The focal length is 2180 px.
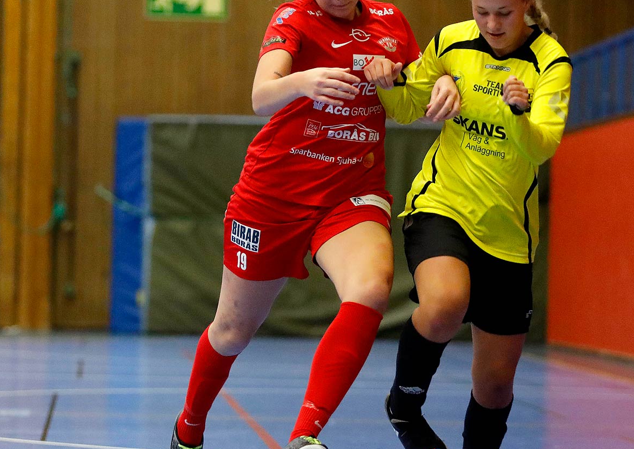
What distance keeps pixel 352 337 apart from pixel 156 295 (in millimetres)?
17756

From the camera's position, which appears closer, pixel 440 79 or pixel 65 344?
pixel 440 79

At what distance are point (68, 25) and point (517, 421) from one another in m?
13.9

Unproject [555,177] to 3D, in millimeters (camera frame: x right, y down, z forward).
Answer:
(2560, -505, 23352)

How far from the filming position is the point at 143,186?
23750 millimetres

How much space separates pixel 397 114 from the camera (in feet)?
20.9

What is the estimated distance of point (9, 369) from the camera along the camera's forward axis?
15478mm

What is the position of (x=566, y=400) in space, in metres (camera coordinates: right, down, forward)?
(1.53, 1.08, 13.35)

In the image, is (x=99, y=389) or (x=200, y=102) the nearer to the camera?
(x=99, y=389)

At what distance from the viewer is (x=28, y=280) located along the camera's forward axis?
23.8m

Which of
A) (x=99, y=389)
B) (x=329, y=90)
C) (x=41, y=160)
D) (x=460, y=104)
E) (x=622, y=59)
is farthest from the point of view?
(x=41, y=160)

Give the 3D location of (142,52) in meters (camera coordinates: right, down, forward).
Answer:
(-1.96, -1.93, 24.42)

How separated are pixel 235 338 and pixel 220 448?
2.47 m

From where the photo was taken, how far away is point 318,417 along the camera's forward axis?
541 cm

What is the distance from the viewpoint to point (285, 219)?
20.4 feet

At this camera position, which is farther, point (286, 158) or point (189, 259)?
point (189, 259)

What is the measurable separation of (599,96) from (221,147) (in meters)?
4.30

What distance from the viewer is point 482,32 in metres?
6.45

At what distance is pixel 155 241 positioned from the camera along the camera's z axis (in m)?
23.4

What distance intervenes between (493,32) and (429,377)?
3.39 feet

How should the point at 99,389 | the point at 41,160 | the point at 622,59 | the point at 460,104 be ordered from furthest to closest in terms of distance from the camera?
the point at 41,160
the point at 622,59
the point at 99,389
the point at 460,104

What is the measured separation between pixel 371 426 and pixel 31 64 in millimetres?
13836

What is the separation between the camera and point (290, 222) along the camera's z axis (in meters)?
6.22
